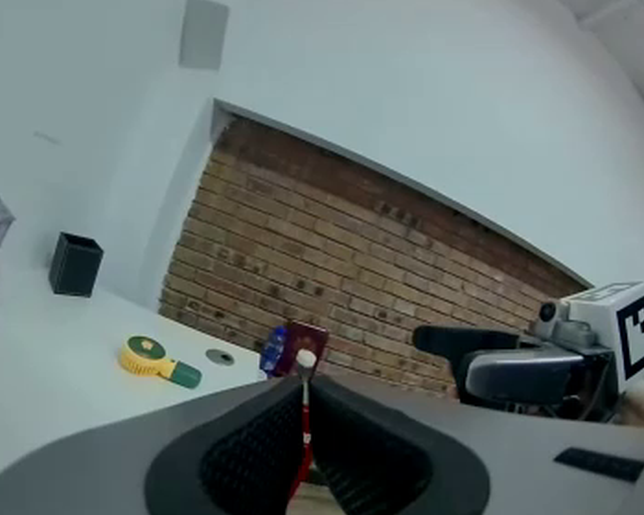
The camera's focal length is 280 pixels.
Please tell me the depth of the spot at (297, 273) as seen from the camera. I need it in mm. 1055 millimetres
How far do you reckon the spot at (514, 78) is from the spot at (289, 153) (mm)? 1074 millimetres
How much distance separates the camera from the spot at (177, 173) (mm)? 801 millimetres
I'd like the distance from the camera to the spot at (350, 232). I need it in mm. 1079 millimetres
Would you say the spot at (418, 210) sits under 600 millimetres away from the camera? no
